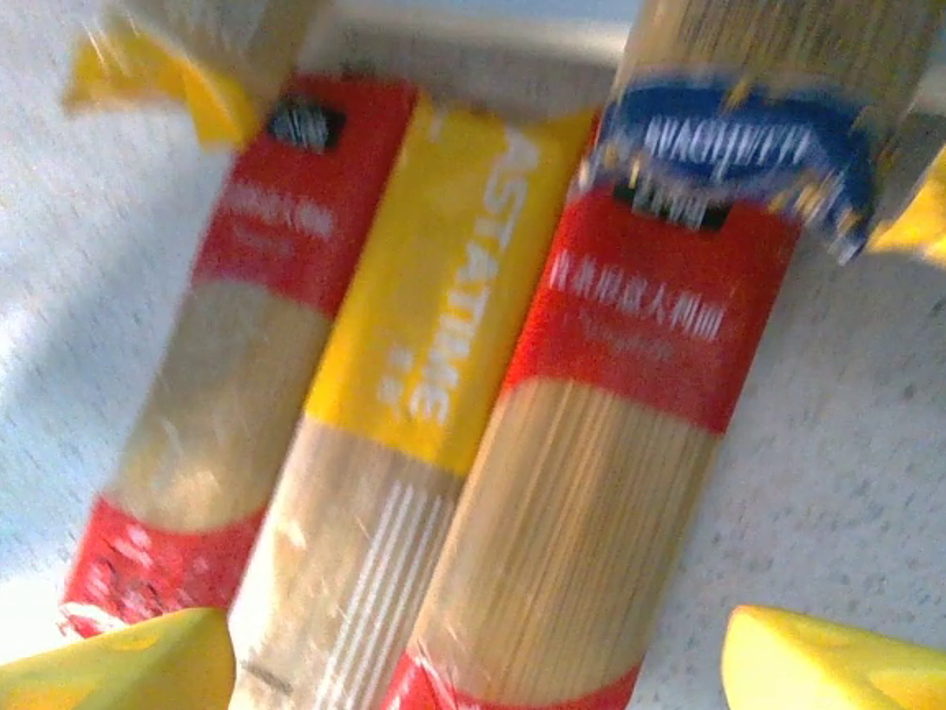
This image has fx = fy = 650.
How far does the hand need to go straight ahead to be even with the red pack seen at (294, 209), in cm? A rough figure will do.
roughly 21 cm
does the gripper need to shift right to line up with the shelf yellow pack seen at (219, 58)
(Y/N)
N
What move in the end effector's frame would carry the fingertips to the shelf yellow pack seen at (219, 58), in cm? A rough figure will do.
left: 9 cm, then up: 8 cm, then forward: 17 cm
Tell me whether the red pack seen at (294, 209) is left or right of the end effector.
left
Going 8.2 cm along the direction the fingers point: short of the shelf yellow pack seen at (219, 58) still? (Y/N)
Y
